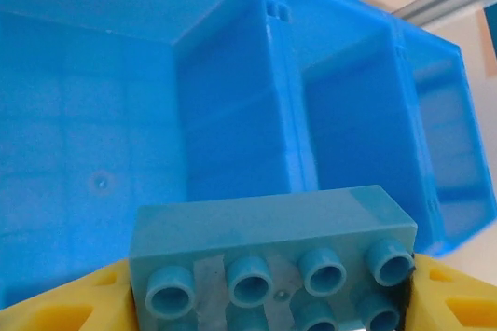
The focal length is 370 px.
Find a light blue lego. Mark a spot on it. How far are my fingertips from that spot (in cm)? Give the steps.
Where the fingertips would meet: pixel (272, 281), depth ≈ 9.4 cm
Light blue lego: pixel (240, 276), depth ≈ 7.0 cm
Forward = object depth - fingertip depth = 7.0 - 9.4 = -2.4 cm
Right of the fingertips ≈ -0.7 cm
Down from the fingertips ≈ -1.0 cm
Total distance = √(forward² + right² + down²) = √((-2.4)² + (-0.7)² + (-1.0)²) = 2.7 cm
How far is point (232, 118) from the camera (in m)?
0.232
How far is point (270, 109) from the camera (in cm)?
20.7
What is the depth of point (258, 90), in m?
0.214
